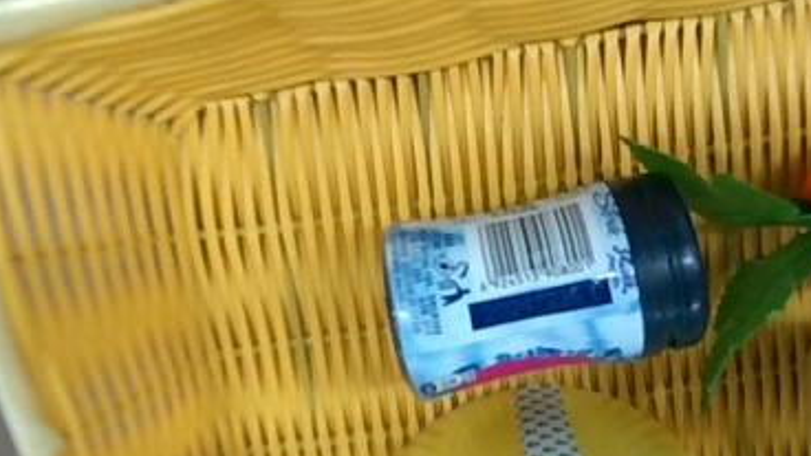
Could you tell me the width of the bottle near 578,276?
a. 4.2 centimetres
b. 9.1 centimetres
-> a
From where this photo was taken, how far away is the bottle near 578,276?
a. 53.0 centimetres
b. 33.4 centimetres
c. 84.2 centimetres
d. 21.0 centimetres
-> d
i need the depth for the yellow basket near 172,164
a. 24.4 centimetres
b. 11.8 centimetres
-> a
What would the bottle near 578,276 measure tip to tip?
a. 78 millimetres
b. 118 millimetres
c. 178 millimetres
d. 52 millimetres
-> a
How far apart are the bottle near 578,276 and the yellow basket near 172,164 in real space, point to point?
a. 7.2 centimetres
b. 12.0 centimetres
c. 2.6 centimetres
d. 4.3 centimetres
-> b
